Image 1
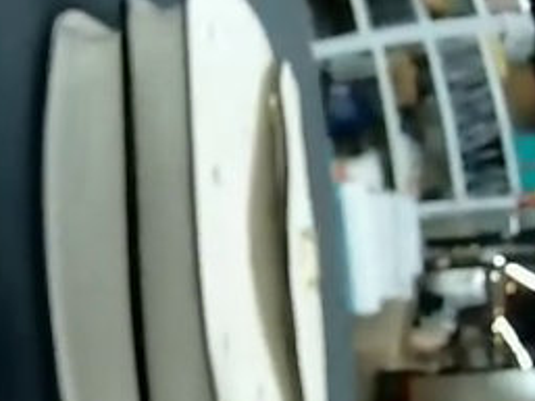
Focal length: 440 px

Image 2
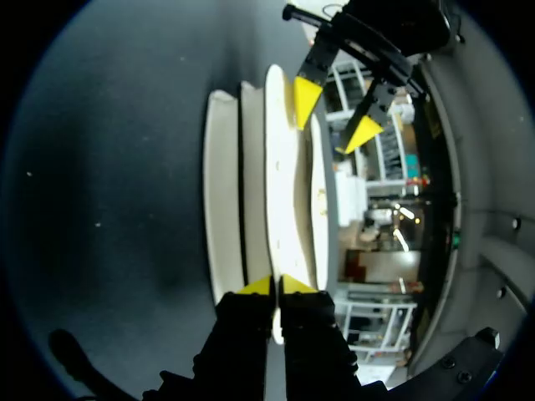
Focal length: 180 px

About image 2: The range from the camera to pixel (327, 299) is 7 centimetres.
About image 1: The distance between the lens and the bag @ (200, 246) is 11 centimetres.
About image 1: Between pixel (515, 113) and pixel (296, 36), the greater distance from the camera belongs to pixel (515, 113).
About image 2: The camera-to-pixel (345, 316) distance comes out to 298 centimetres.
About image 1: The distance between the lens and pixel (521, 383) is 383 centimetres.
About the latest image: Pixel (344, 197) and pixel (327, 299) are 172 centimetres apart.
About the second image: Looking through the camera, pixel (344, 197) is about 165 centimetres away.
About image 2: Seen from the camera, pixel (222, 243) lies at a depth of 13 centimetres.
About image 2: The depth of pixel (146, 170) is 8 centimetres.
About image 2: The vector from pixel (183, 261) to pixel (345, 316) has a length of 394 centimetres.
